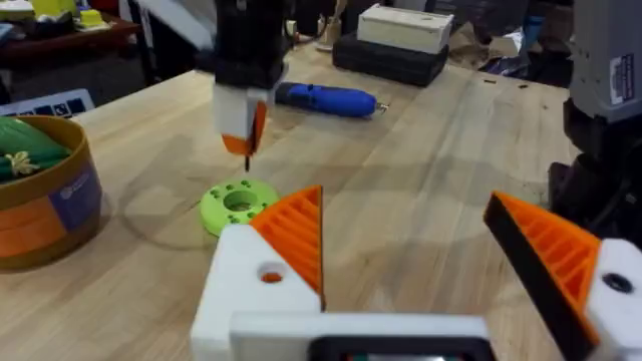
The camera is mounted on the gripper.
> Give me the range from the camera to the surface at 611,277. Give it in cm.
Around 14 cm.
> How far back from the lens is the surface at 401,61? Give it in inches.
Close to 30 in.
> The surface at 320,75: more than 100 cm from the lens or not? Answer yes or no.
no
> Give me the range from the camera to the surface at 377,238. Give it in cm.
Maybe 40 cm.
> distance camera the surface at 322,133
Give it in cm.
Roughly 59 cm.
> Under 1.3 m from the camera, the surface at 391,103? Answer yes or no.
yes
